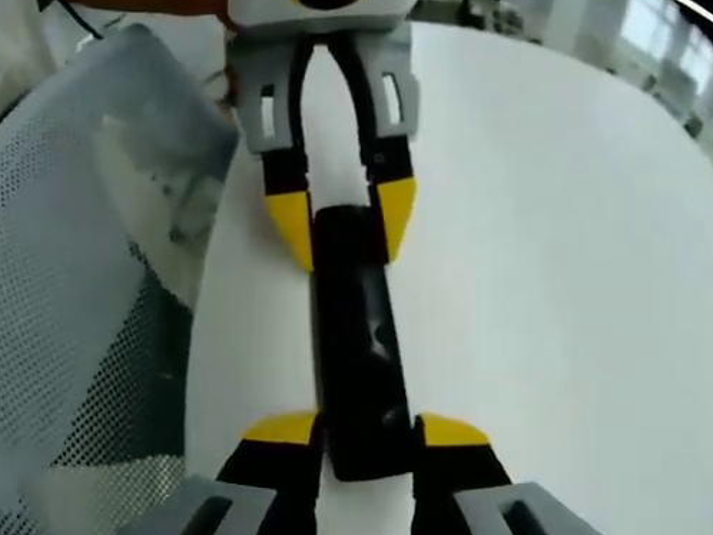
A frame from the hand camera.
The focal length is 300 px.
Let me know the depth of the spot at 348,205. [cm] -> 18.5 centimeters.
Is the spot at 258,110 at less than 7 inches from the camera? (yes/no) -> Yes.
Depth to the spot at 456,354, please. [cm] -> 14.9 centimeters.
